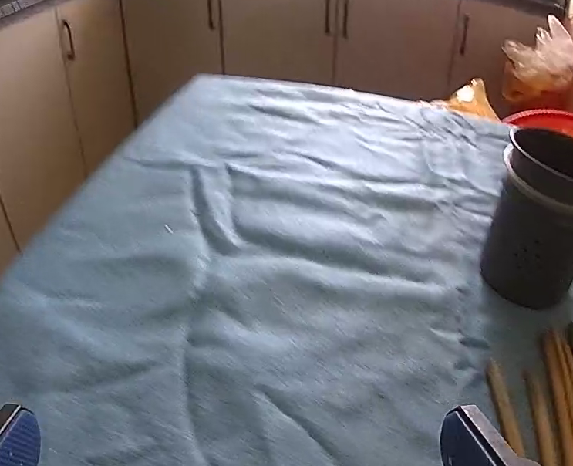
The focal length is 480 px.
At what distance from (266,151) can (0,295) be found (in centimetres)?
26.9

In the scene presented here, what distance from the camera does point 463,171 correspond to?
1.457 feet

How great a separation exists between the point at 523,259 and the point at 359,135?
0.798ft

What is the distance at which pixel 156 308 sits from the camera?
0.930 ft

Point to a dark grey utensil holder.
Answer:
[551, 221]

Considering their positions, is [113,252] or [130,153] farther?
[130,153]

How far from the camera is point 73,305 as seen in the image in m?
0.278

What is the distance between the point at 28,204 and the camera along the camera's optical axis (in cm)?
116.9

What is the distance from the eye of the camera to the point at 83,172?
4.720ft

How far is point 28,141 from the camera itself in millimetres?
1120

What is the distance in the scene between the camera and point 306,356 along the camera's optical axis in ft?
0.864

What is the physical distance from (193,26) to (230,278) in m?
1.392

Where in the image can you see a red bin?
(566, 128)

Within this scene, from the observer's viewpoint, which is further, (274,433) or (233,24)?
(233,24)

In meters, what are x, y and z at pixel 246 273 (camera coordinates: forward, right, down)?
(0.313, -0.026, 0.027)

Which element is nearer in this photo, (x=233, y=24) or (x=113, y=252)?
(x=113, y=252)

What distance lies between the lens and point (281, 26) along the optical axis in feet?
4.666

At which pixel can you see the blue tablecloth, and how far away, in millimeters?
[246, 298], 295 millimeters

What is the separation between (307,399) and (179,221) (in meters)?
0.175

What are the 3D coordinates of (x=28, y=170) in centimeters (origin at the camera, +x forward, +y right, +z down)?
(114.6, -69.4, -18.1)
